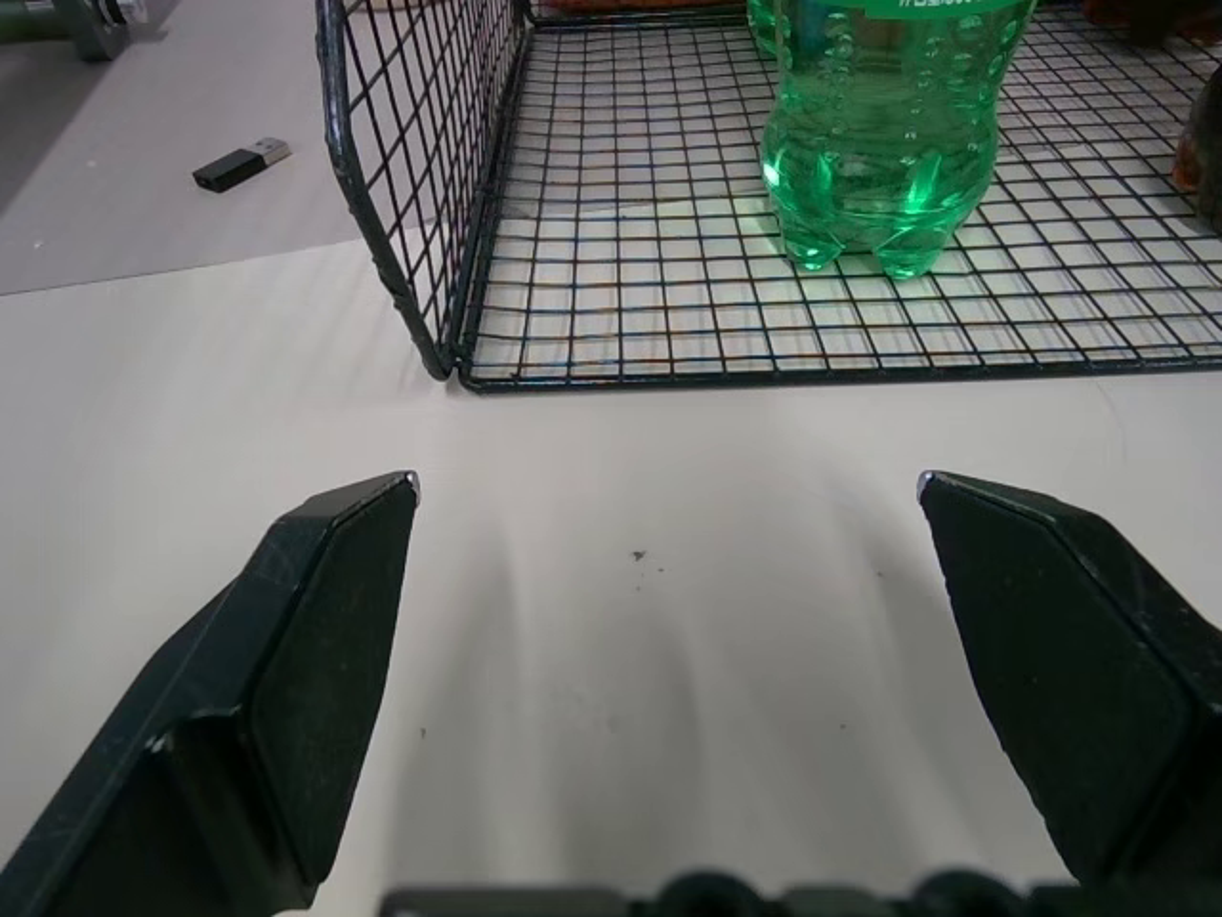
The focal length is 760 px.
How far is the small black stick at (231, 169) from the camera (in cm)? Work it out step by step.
Real size ≈ 3.7 cm
Edge pixels: (198, 186), (285, 143)
Size in pixels = √((285 − 198)² + (186 − 143)²) = 97 px
Depth = focal length × real size / size in pixels = 760 × 3.7 / 97 = 29.0 cm
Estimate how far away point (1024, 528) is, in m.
0.08
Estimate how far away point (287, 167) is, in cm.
29.6
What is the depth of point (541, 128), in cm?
29.9
